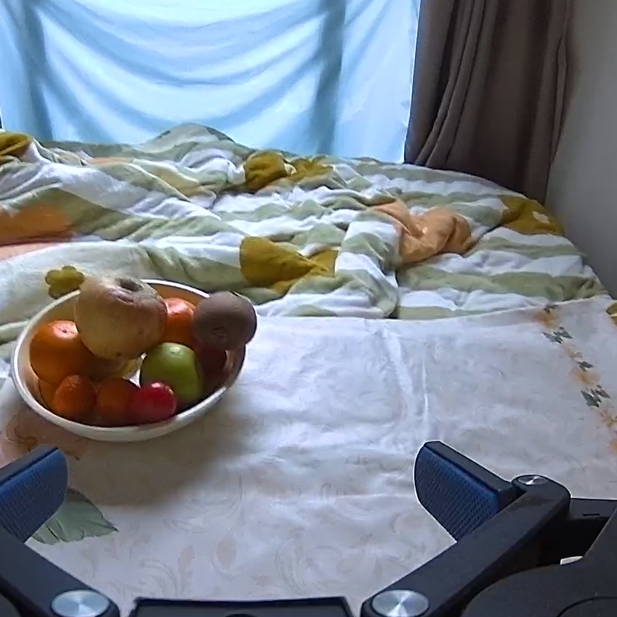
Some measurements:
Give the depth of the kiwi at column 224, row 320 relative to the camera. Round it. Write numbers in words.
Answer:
sixteen inches
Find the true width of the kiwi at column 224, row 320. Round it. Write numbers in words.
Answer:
two inches
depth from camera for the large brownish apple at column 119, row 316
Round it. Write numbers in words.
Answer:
fifteen inches
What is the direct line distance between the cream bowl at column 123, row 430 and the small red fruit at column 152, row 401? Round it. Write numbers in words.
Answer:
one inch
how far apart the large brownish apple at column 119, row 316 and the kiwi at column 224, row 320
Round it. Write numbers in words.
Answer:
three inches
